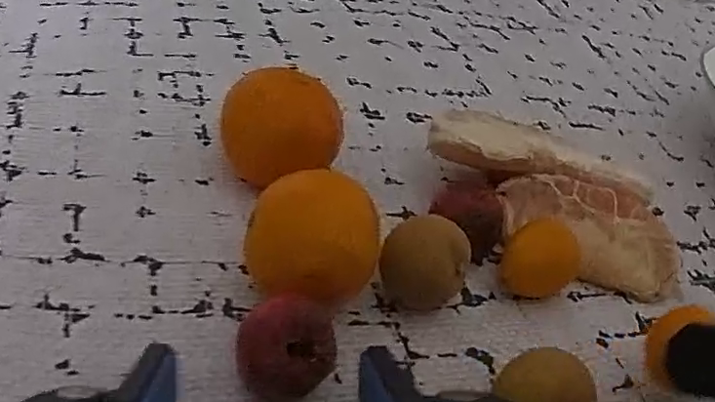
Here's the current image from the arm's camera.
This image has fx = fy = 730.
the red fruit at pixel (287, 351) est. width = 2 cm
